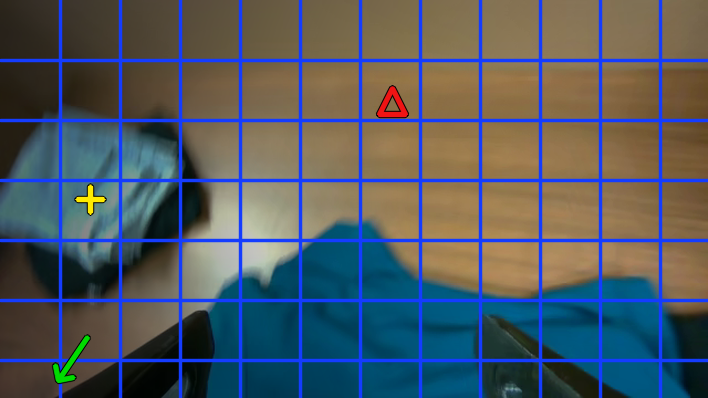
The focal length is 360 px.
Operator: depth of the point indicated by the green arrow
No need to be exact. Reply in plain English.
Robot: Its depth is about 544 millimeters.
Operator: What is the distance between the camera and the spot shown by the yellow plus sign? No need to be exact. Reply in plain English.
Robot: Roughly 568 millimeters.
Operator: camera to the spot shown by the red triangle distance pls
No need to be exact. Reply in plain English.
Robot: Looks like 633 millimeters.
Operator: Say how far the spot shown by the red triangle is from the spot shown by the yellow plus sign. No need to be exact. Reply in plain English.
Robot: Around 523 millimeters.
